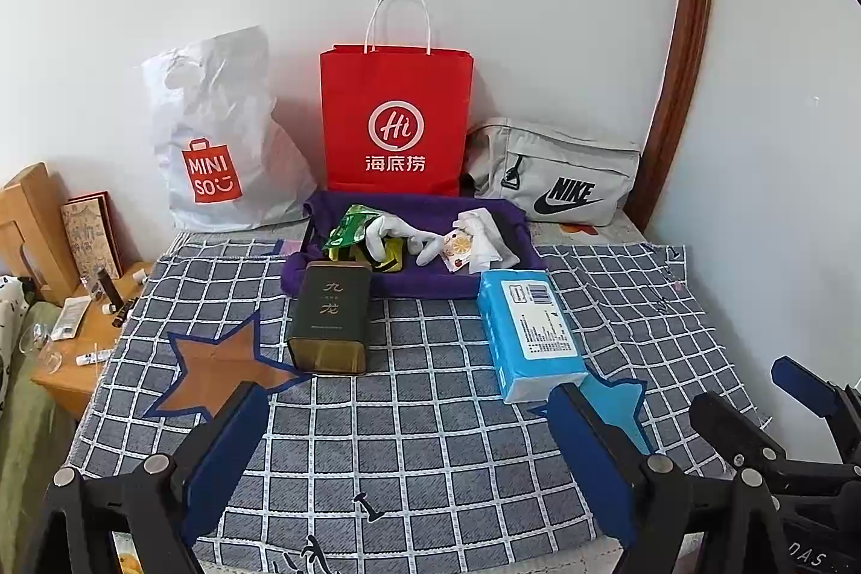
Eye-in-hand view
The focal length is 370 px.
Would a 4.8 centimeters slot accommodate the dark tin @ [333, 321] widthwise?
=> no
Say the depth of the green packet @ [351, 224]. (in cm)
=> 51.3 centimeters
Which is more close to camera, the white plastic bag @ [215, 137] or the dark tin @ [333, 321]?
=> the dark tin
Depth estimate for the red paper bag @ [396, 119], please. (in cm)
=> 53.0 centimeters
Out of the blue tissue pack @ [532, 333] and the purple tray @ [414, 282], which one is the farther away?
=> the purple tray
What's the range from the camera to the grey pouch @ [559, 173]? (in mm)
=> 594 millimeters
